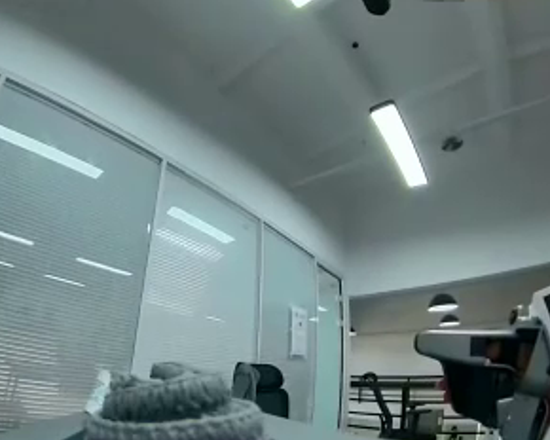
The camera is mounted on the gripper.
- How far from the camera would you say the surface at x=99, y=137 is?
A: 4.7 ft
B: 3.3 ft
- A: 4.7 ft
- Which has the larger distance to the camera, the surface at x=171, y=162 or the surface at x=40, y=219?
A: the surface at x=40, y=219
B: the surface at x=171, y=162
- B: the surface at x=171, y=162
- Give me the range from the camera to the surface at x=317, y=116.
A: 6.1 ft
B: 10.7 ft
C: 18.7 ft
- B: 10.7 ft
